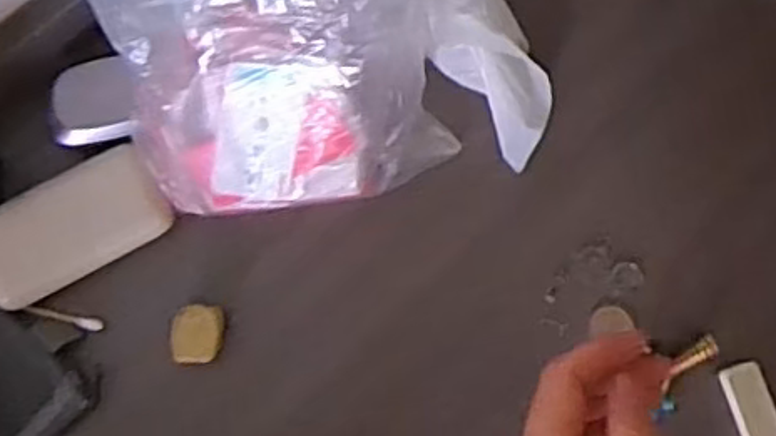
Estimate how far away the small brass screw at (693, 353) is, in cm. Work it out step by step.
Opposite edges: (669, 369), (717, 343)
Actual span ~ 3.0 cm
Span in the image = sqrt((717 - 669)**2 + (369 - 343)**2) = 55 px
Focal length ~ 940 px
Distance = focal length * actual span / span in the image = 940 * 3.0 / 55 = 51.3 cm
